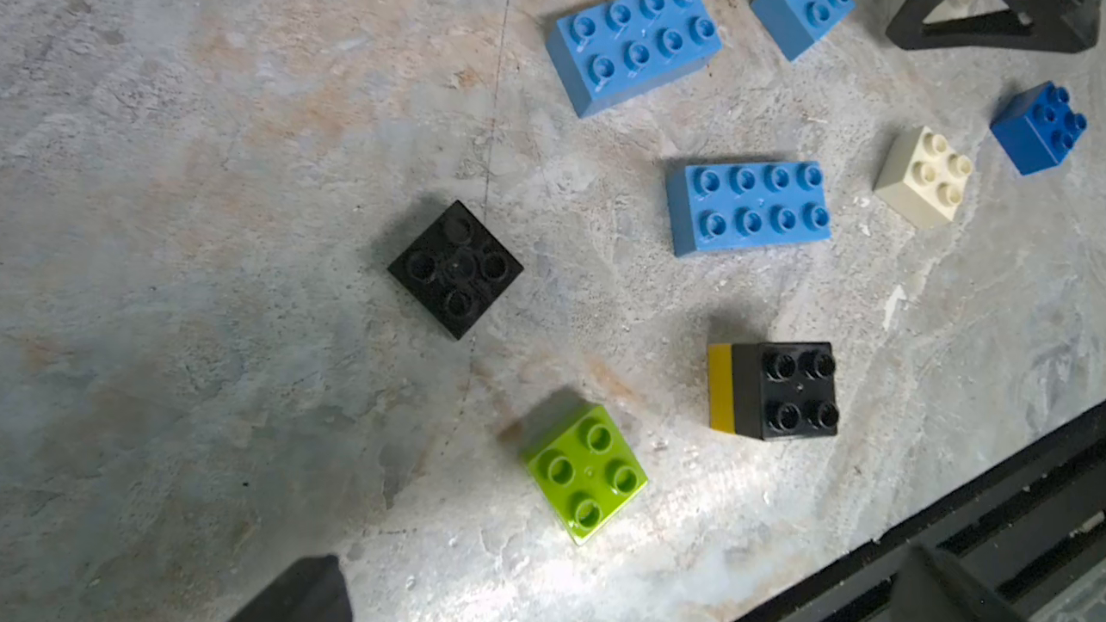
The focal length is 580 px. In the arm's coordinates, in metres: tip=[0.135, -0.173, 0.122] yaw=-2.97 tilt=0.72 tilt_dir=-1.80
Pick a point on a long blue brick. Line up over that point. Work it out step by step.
Long blue brick: pixel (634, 42)
Where the gripper would land: (514, 464)
Gap right in the image ≈ 0.038 m
Gap up in the image ≈ 0.146 m
Image right, in the arm's axes = (cos(yaw), sin(yaw)) = (cos(-2.97), sin(-2.97)) = (-0.985, -0.171)
Image up, in the arm's axes = (-sin(yaw), cos(yaw)) = (0.171, -0.985)
Move = gap right × image right + gap up × image up = 0.038 × (-0.985, -0.171) + 0.146 × (0.171, -0.985) = (-0.012, -0.150) m
New position = tip + move = (0.135, -0.173) + (-0.012, -0.150) = (0.123, -0.323) m
Distance to move = √((-0.012)² + (-0.150)²) = 0.150 m
Lined up before moving (within 0.02 m)? 0.150 ≥ 0.02, so no
